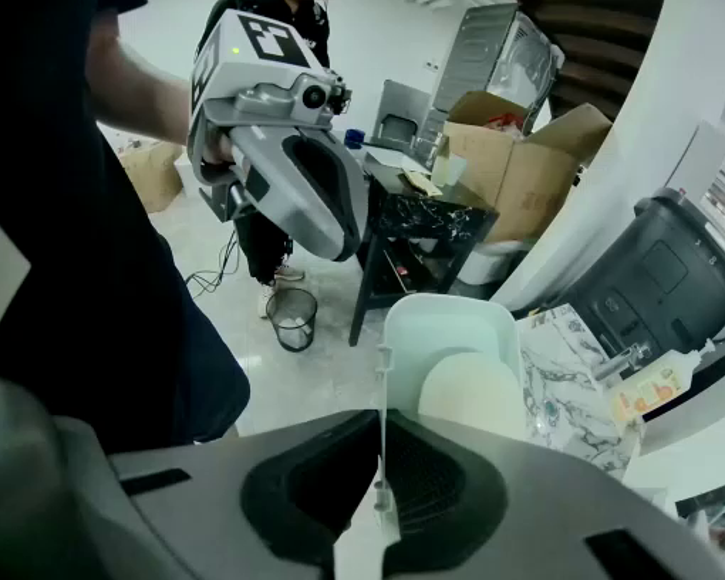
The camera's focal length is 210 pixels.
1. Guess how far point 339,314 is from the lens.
50.9 inches from the camera.
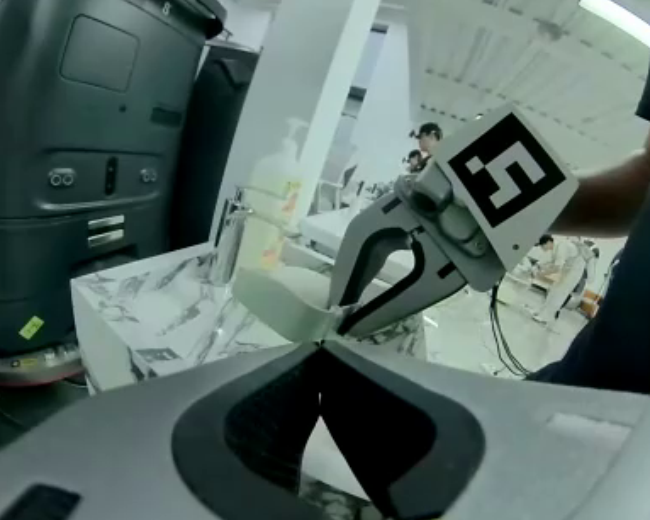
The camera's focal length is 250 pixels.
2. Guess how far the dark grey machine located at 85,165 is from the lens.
15.1 inches from the camera.
